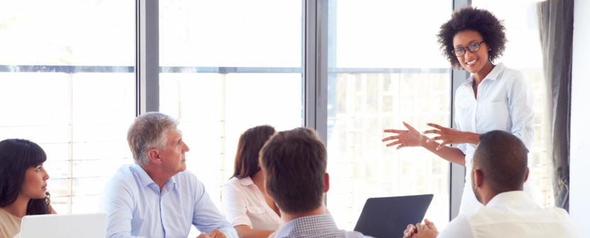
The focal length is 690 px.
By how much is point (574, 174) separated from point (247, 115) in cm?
236

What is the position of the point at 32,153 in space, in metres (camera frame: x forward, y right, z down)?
(2.35, -0.91, 0.12)

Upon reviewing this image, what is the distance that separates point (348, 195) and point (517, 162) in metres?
2.42

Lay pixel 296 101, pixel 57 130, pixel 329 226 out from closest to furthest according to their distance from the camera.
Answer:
pixel 329 226
pixel 57 130
pixel 296 101

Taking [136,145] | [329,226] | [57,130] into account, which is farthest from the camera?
[57,130]

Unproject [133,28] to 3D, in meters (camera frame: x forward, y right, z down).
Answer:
(3.51, -0.83, -0.47)

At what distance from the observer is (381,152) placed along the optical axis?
14.8 ft

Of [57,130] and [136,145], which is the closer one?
[136,145]

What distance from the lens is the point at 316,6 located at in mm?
4032

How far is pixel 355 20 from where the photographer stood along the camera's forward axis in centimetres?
425

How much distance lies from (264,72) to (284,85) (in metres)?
0.15

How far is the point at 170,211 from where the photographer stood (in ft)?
9.06

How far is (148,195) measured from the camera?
8.87ft

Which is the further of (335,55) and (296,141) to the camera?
(335,55)

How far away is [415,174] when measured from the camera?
4664mm

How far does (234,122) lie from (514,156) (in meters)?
2.13

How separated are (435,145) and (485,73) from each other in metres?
0.43

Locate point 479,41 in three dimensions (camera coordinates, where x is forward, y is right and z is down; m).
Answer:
(3.41, 0.89, -0.37)

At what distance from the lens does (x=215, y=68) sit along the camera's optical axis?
3811 mm

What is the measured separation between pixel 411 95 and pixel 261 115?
1.10 m

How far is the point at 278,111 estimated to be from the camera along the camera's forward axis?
13.3ft

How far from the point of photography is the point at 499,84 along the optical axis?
3.34 m

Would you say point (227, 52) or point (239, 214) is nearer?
point (239, 214)
